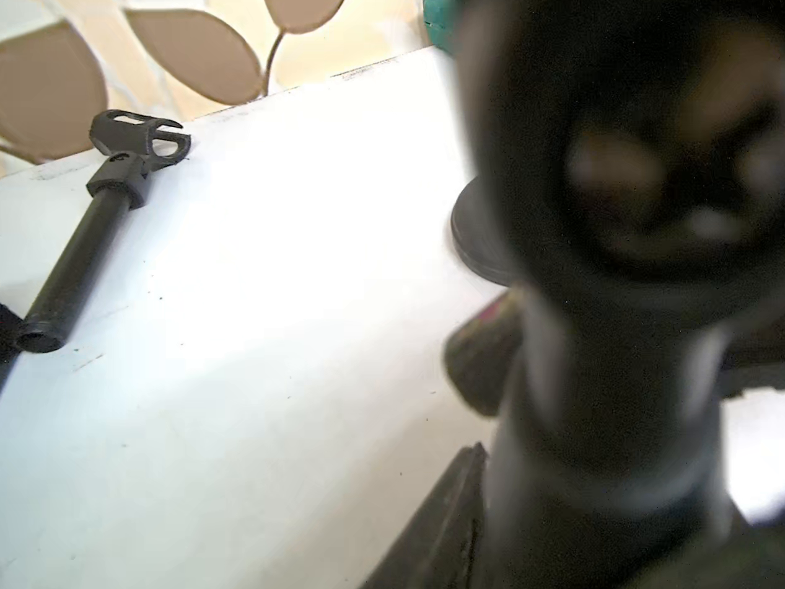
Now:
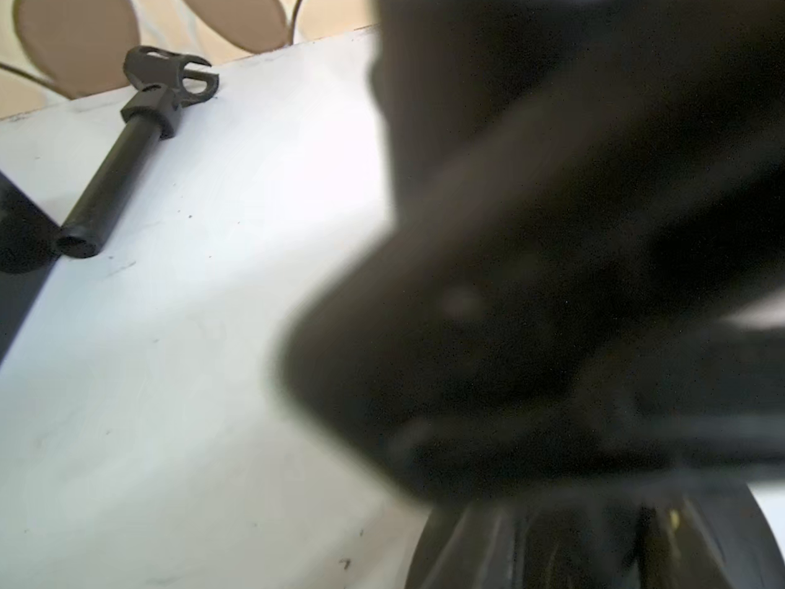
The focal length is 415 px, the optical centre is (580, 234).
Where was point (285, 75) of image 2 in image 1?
[260, 129]
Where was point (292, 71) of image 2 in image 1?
[268, 124]
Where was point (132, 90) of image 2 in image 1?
[100, 157]
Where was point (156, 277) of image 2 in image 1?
[124, 371]
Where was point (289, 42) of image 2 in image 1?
[263, 92]
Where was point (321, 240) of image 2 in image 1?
[297, 321]
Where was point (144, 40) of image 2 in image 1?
[111, 101]
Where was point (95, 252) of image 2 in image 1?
[59, 345]
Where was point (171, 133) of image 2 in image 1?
[141, 203]
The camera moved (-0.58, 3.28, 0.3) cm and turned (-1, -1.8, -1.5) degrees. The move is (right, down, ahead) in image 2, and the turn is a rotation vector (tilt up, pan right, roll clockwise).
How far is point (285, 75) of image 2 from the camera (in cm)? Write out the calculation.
In image 1: (260, 129)
Lens distortion: small, but non-square pixels can throw off triangulation
Depth ≈ 36.7 cm
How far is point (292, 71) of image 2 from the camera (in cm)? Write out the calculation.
In image 1: (268, 124)
Lens distortion: small, but non-square pixels can throw off triangulation
Depth ≈ 37.3 cm
